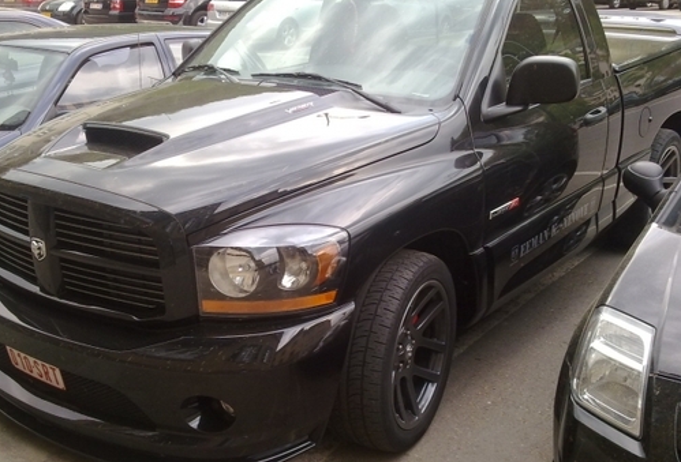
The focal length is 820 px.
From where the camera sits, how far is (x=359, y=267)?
2826 millimetres

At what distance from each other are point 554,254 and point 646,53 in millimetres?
1972

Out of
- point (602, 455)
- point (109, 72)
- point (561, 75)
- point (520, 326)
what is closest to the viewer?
point (602, 455)

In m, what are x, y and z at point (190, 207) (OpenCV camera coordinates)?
(-0.49, -0.08, 2.66)

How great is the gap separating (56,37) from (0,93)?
66 centimetres

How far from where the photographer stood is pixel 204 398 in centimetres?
271

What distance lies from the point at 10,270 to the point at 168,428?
3.24ft

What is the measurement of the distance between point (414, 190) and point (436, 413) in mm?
1020

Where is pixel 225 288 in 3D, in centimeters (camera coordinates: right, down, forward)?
(-37, 19, 265)

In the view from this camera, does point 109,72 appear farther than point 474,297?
Yes

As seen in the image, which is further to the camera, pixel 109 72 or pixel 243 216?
pixel 109 72

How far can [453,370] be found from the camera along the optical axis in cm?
399

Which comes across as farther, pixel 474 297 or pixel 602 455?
pixel 474 297

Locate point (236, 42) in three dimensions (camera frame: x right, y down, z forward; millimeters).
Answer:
(-553, -1003, 4365)

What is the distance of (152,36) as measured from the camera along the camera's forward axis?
20.0 feet

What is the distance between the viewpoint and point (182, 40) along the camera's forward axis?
249 inches

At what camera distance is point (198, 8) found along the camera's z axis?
62.6 feet

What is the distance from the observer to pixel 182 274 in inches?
104

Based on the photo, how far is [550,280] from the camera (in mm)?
5239

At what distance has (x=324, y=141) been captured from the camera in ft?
10.2

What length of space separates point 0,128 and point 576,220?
3432 millimetres

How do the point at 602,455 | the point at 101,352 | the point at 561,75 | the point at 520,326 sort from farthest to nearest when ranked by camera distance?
the point at 520,326
the point at 561,75
the point at 101,352
the point at 602,455

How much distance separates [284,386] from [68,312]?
0.86 meters
